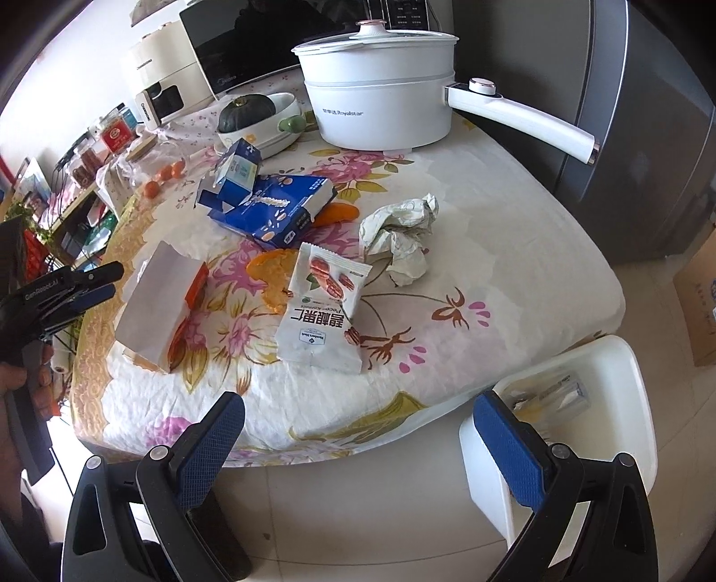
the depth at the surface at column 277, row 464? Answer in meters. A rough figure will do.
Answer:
0.33 m
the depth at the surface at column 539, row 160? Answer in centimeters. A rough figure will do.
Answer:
39 cm
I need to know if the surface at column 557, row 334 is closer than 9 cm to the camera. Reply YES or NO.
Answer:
NO
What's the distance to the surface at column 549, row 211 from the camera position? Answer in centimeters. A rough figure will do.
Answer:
26 cm
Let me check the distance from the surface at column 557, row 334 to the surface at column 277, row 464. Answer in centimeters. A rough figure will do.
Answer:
36 cm
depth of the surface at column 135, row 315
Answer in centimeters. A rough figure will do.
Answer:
20 cm
